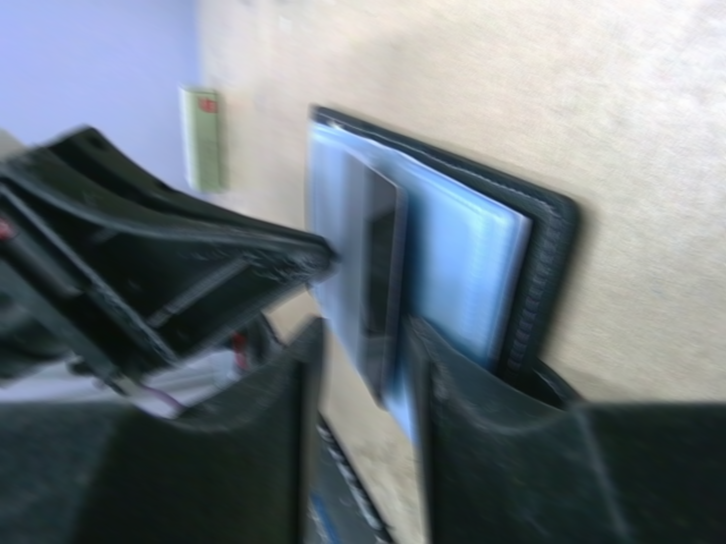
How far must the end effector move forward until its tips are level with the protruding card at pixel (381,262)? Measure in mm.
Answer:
I'd say 18 mm.
